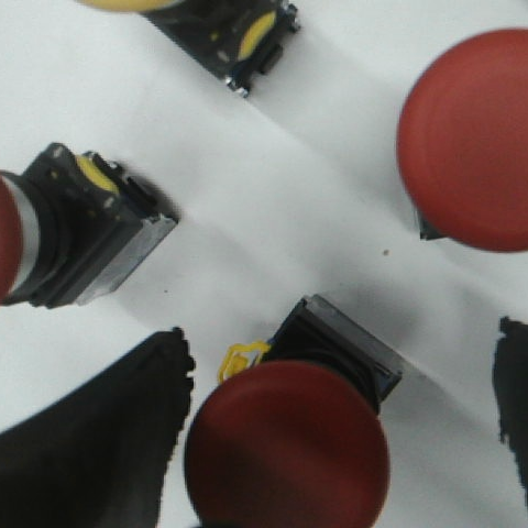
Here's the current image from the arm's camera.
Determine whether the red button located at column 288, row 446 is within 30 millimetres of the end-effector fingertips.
yes
